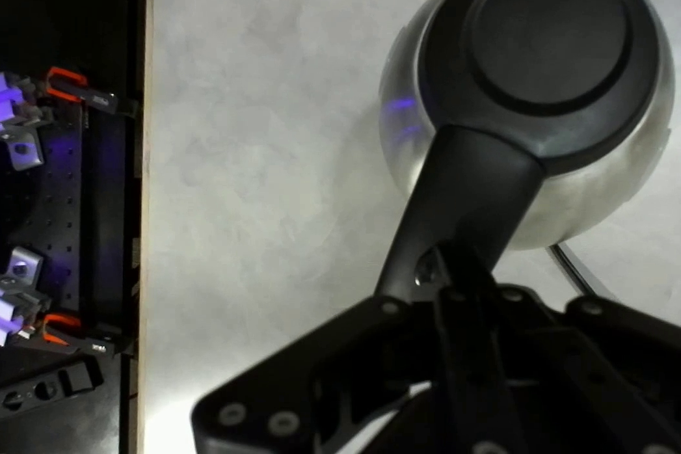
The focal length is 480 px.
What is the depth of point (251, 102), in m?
0.428
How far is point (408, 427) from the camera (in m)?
0.085
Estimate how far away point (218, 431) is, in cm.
8.1
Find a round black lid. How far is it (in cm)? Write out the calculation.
Pixel: (538, 56)
Opposite edges: (420, 80), (655, 80)
Apparent size = 655 - 420 = 235 px
Actual size ≈ 8.1 cm
Depth = focal length * actual size / apparent size = 480 * 8.1 / 235 = 16.5 cm
